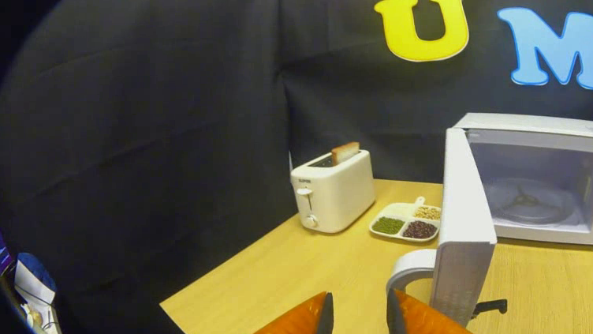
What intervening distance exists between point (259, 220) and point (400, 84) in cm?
73.1

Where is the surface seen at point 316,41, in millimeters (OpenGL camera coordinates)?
(44, 537, -860)

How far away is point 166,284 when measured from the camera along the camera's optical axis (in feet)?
2.27

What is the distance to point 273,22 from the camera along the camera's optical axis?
89.2 centimetres

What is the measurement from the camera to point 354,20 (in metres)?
0.75

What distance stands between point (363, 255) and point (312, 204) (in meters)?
0.16

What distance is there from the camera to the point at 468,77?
23.11 inches

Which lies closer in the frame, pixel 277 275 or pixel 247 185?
pixel 277 275

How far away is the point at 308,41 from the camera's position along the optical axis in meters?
0.88

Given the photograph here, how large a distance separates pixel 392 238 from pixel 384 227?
4.8 centimetres

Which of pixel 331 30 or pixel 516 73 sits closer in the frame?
pixel 516 73

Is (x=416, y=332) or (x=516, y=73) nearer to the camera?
(x=416, y=332)

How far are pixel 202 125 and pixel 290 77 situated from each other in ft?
1.33

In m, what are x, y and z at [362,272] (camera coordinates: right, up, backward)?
(0.106, -0.206, -0.397)

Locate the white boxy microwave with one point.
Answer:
(557, 183)

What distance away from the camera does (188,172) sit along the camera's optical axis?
765 mm

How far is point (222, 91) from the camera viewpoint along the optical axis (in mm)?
815

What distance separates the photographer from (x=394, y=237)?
46.6cm
